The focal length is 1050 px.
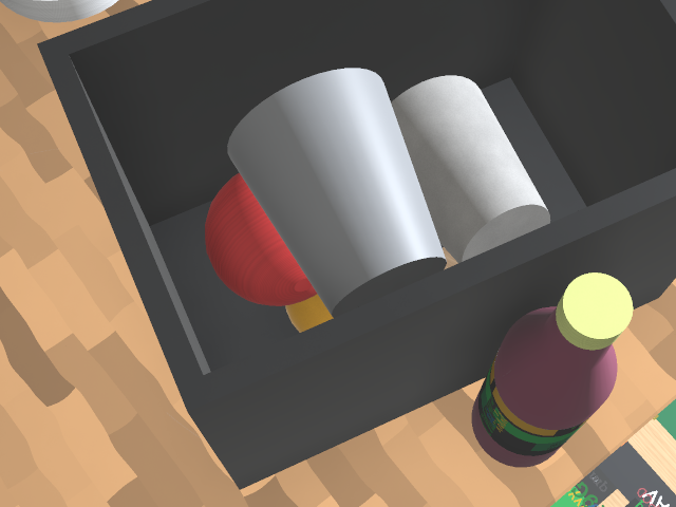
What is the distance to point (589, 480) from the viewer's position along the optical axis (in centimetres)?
149.0

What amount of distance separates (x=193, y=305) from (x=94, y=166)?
21.8 centimetres

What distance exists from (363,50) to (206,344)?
214mm

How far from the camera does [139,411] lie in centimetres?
67.1

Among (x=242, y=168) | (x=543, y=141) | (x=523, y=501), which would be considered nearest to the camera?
(x=242, y=168)

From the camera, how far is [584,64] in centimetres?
62.9

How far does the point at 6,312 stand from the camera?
697mm

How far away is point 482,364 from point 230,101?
21.7cm

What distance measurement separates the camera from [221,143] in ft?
2.149

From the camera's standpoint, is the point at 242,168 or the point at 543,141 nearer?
the point at 242,168

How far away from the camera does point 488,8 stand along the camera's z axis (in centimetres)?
65.0

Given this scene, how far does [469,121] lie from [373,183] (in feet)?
0.488

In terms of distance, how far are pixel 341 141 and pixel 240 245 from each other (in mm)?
102

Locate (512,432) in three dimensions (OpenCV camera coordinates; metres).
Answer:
(0.096, 0.099, 0.580)

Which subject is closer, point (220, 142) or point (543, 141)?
point (220, 142)

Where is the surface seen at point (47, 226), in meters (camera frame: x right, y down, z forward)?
(-0.198, -0.018, 0.718)

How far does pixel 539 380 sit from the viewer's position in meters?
0.510

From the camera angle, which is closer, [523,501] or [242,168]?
[242,168]

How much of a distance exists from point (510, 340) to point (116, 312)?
0.285m

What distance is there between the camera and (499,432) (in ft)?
1.969

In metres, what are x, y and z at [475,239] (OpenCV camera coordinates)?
(0.078, -0.008, 0.592)

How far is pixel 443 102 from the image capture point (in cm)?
62.2

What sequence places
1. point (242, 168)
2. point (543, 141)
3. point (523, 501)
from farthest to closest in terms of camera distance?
point (543, 141), point (523, 501), point (242, 168)
